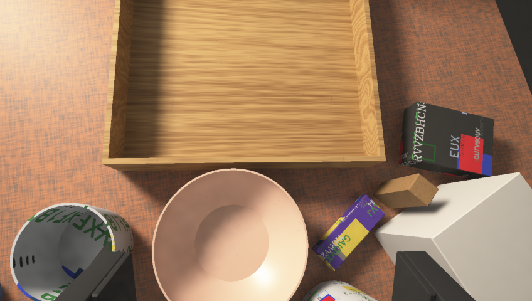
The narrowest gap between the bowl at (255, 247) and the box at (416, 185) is 79 mm.
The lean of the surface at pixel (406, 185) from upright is 1 deg.
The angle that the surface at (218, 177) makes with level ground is 61 deg.
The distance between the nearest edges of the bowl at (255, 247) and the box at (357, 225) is 21 mm.
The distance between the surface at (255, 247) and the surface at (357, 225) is 93 mm.
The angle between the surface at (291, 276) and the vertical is 34 deg.
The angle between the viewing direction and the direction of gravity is 13 deg.
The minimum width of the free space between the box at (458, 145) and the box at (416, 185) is 26 mm.
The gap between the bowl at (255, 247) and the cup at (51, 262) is 22 mm.
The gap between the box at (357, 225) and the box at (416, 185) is 8 mm.
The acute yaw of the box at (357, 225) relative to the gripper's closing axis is 44 deg.
